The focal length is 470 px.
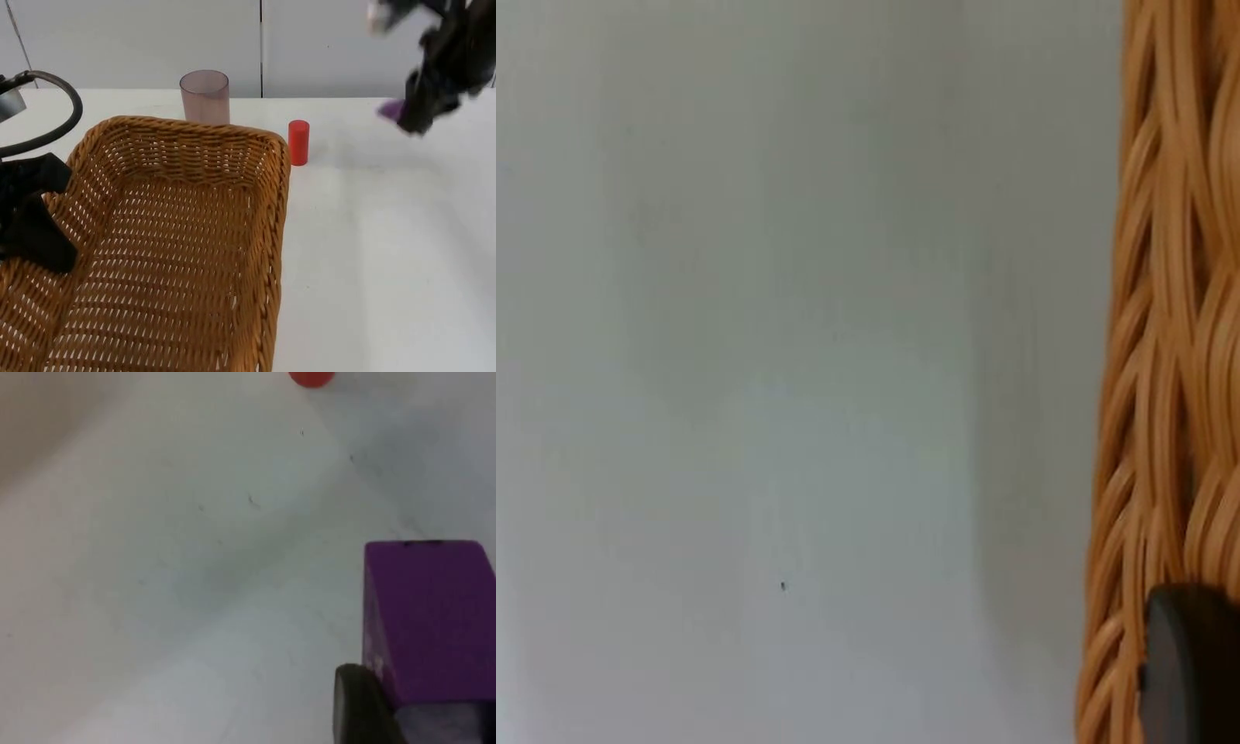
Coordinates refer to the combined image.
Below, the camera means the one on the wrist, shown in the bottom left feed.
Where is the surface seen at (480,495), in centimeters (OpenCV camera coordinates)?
(13.0, -4.2, 26.5)

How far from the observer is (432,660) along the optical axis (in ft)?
0.314

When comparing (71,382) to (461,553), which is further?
(71,382)

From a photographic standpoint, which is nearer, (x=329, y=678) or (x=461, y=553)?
(x=461, y=553)

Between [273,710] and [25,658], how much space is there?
134 millimetres

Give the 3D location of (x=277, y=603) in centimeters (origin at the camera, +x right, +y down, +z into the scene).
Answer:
(1.6, 1.8, 25.8)

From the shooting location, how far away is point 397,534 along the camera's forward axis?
0.861ft

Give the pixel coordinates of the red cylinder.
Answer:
(312,379)

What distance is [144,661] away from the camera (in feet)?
0.832

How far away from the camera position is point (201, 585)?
0.255 m

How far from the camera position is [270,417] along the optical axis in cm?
25.5

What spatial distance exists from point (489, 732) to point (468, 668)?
0.020 m

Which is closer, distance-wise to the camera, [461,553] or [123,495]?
[461,553]

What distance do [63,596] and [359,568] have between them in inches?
6.26

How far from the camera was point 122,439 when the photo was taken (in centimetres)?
25.0

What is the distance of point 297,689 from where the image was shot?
0.855 feet

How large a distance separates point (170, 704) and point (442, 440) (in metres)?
0.207

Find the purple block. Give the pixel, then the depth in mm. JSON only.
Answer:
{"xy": [430, 620], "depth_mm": 102}

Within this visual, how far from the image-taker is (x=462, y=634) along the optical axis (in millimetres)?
99
